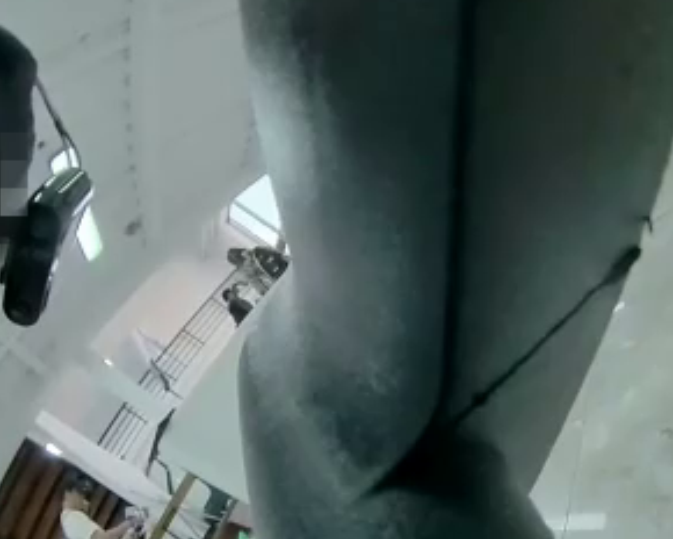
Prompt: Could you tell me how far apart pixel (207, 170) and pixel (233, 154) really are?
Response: About 0.46 meters

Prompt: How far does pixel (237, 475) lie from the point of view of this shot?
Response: About 0.82 meters

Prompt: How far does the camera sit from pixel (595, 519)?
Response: About 0.24 meters

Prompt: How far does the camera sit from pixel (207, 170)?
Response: About 4.78 meters

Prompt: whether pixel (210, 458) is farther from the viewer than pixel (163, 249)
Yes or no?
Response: No

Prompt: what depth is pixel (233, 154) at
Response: About 5.06 meters

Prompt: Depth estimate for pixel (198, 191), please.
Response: About 4.88 meters

